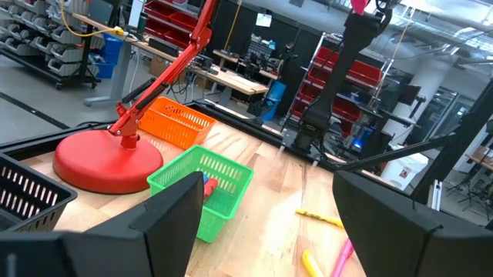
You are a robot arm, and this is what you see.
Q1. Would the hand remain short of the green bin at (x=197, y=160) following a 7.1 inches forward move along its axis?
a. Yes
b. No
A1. a

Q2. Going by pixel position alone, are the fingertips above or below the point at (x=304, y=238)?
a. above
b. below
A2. a

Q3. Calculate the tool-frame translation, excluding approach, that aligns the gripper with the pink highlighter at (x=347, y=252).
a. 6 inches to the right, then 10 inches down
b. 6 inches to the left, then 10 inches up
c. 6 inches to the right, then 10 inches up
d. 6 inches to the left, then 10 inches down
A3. a

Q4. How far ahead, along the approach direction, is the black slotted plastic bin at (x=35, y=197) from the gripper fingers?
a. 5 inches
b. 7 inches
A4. a

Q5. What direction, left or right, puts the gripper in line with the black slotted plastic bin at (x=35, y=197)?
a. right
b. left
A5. b

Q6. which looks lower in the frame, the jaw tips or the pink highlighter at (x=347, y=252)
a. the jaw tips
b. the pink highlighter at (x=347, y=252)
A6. b

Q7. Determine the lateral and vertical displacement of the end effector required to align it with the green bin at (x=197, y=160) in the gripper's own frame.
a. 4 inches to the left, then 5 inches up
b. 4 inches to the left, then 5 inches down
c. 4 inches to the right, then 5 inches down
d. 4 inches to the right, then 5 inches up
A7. b

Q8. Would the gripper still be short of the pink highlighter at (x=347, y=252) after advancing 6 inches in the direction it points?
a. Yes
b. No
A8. a

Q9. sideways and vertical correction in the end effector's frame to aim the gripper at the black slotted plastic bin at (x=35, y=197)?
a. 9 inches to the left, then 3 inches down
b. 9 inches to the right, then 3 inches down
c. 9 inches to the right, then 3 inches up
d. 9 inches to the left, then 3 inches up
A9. a

